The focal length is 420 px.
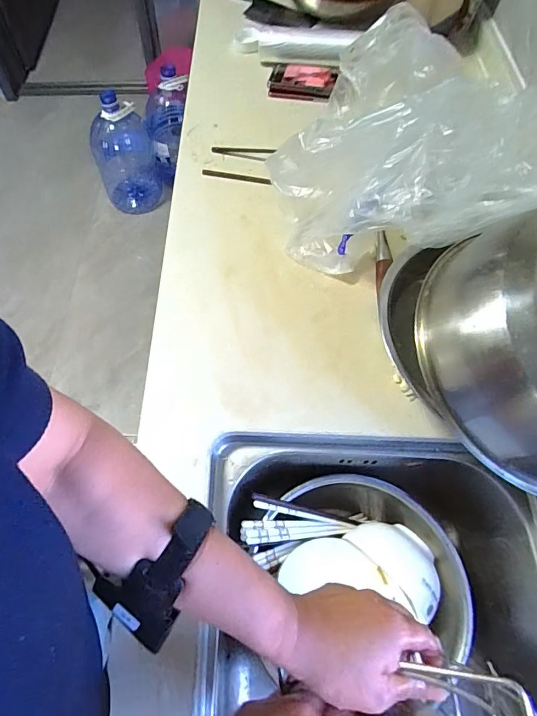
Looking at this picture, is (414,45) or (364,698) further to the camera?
(414,45)

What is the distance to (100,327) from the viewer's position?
1.433 metres

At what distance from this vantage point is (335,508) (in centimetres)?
68.1

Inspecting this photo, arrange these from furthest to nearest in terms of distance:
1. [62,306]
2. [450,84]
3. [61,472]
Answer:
[62,306]
[450,84]
[61,472]

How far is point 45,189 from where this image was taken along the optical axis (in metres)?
1.727

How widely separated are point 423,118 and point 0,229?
181.6 cm

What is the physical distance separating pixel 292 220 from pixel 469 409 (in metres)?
0.354

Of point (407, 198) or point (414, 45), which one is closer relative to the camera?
point (407, 198)

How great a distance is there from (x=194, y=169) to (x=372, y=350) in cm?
43.1

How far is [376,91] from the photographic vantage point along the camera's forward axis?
58.7 centimetres

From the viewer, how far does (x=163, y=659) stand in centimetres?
43.3

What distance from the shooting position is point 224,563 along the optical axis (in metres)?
0.314

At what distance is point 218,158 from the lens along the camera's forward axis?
721 millimetres

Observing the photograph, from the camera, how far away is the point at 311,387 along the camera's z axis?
0.557m

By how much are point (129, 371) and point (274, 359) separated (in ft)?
2.960

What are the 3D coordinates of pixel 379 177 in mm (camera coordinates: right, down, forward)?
(124, -210, 496)

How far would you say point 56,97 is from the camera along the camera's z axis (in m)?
2.060

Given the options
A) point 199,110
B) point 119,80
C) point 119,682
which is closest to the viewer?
point 119,682

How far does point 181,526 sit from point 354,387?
1.029 ft

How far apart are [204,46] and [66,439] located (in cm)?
98.5

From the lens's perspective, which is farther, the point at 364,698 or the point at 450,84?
the point at 450,84

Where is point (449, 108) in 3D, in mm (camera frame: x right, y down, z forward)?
(191, -270, 467)

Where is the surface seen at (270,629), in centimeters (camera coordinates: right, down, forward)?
(-0.2, 18.7, 30.8)
